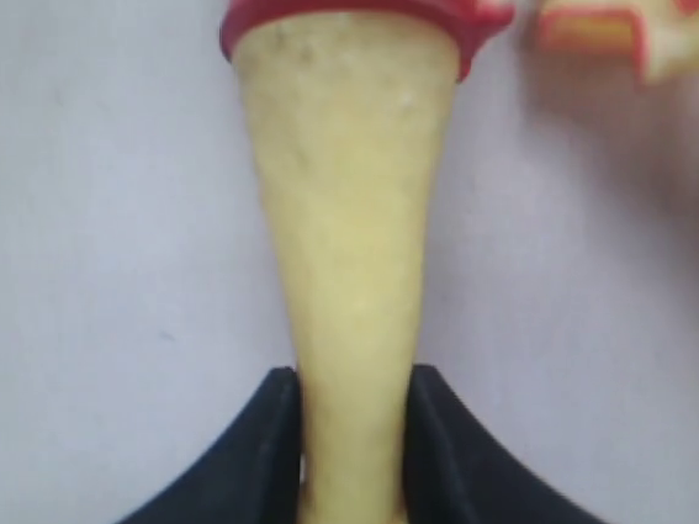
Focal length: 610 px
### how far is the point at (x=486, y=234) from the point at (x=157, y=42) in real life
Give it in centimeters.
About 11.8 cm.

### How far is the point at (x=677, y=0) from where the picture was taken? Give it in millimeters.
About 143 mm.

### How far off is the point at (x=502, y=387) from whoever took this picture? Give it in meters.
About 0.195 m.

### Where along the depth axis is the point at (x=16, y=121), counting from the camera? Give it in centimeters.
About 18.8 cm.

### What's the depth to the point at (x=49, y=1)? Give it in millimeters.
About 186 mm.

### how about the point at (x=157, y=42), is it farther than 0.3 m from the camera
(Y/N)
N.

